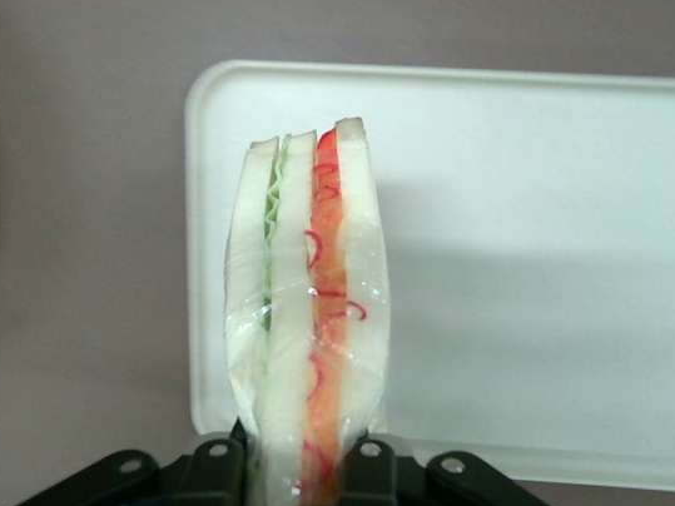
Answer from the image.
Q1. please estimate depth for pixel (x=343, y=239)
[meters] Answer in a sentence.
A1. The picture puts pixel (x=343, y=239) at a depth of 0.148 m.

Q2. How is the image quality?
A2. The image is a little soft and grainy, but the main objects are clear.

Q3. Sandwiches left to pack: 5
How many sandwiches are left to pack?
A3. There are 5 sandwiches left to pack.

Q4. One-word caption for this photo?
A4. Sandwich

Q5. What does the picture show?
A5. A black gripper holds a plastic-wrapped sandwich with green and orange-red fillings over a white tray on a grayish-brown surface.

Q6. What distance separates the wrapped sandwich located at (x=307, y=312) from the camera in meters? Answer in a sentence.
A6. The distance from the camera to the wrapped sandwich located at (x=307, y=312) is 0.135 m.

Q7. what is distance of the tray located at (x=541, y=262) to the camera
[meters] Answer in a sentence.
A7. The range from the camera to the tray located at (x=541, y=262) is 0.312 m.

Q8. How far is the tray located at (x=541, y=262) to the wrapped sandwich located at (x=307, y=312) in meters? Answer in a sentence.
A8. The estimated distance from the wrapped sandwich located at (x=307, y=312) to the tray located at (x=541, y=262) is 0.226 m.

